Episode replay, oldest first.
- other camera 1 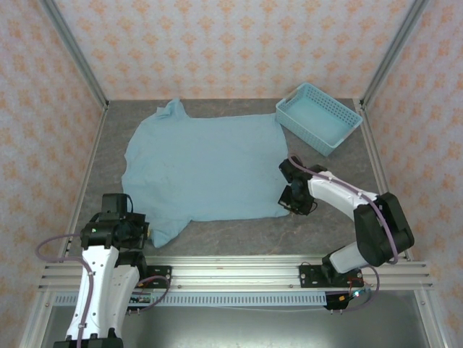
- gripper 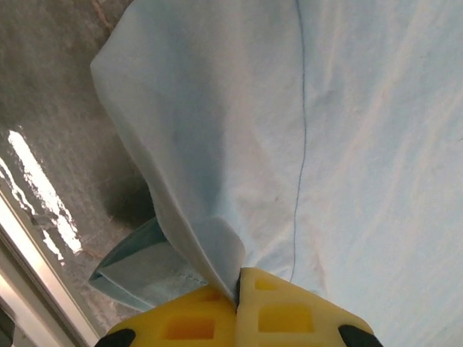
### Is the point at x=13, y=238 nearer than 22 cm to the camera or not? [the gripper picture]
Yes

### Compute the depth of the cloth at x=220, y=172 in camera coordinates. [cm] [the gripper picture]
I'd estimate 15.7 cm.

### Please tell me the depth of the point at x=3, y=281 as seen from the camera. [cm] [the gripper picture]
It's about 15.3 cm away.

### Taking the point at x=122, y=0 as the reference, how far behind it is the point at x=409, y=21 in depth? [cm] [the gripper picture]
4.8 cm farther.

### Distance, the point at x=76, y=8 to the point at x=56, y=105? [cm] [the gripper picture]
About 3.5 cm, straight-line.

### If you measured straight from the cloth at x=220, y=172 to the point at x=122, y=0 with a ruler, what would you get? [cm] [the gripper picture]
I get 8.0 cm.

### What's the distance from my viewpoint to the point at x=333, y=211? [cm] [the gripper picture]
Looks like 21.4 cm.

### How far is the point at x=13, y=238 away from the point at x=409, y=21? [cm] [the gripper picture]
Looks like 20.9 cm.

